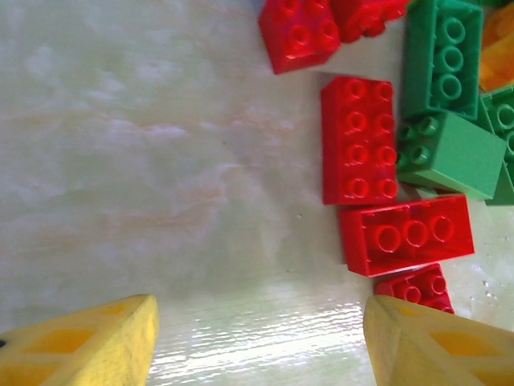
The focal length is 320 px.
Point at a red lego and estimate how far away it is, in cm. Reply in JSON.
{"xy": [299, 28], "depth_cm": 14.8}
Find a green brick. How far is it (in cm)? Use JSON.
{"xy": [446, 153], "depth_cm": 15.2}
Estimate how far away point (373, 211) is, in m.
0.15
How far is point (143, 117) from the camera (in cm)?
15.2
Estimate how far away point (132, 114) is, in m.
0.15
